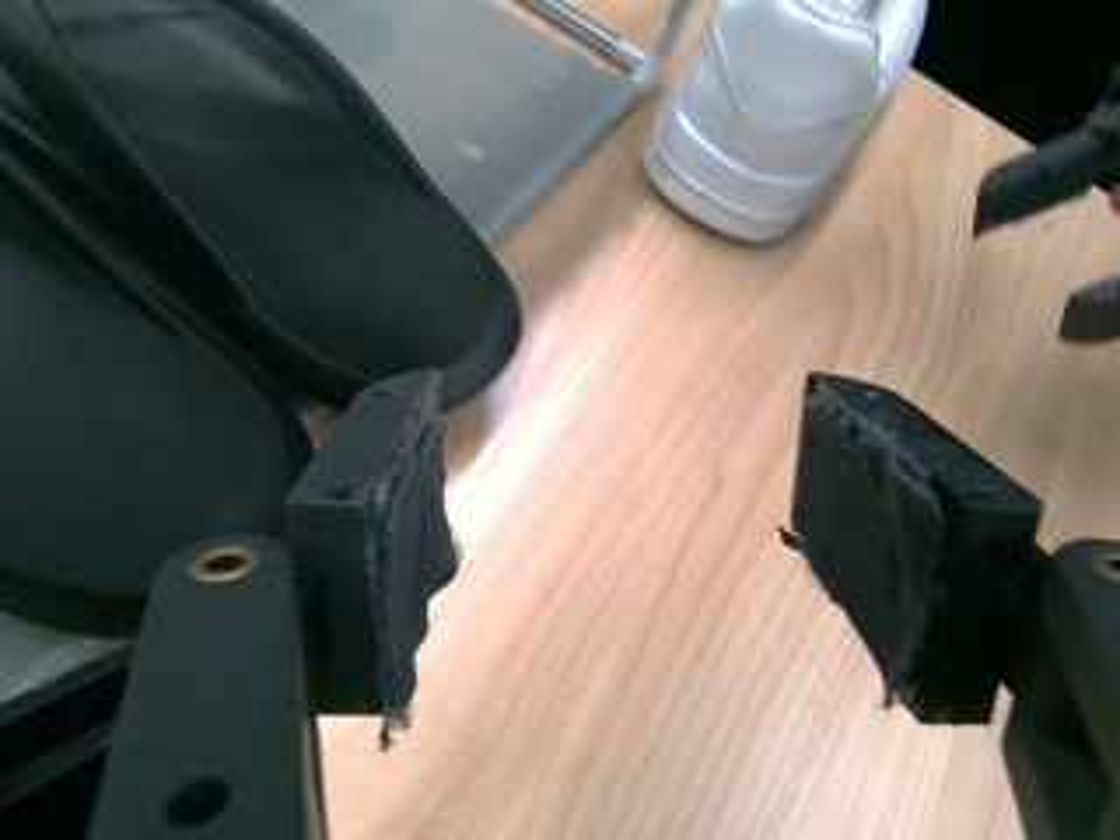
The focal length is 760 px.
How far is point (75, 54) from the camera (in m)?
0.27
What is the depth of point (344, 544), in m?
0.07
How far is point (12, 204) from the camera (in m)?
0.24
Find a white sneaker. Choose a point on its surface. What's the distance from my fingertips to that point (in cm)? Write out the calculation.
Where the fingertips would meet: pixel (614, 433), depth ≈ 11.2 cm
White sneaker: pixel (778, 96), depth ≈ 29.2 cm
Ahead = object depth − fingertip depth = 29.2 − 11.2 = 18.0 cm
Right of the fingertips ≈ 8.0 cm
Down from the fingertips ≈ -12.7 cm
Distance = √(ahead² + right² + down²) = √(18.0² + 8.0² + (-12.7)²) = 23.4 cm
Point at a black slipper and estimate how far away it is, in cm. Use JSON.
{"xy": [43, 442], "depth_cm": 20.3}
